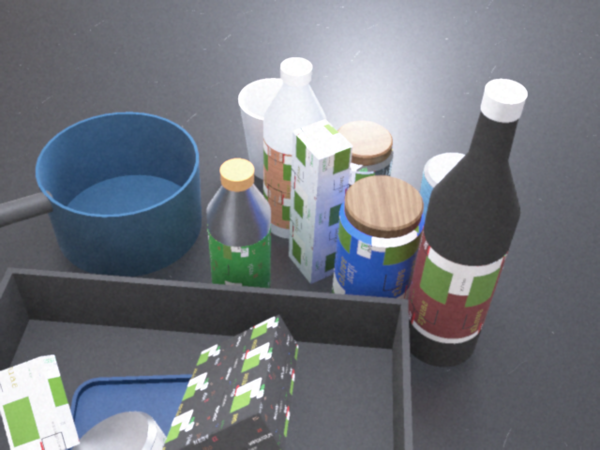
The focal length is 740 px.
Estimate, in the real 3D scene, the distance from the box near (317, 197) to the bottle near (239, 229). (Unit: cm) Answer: 8.3
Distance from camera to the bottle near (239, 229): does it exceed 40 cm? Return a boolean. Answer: True
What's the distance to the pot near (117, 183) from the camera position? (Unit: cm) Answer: 89.9
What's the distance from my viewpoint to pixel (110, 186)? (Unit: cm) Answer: 89.5
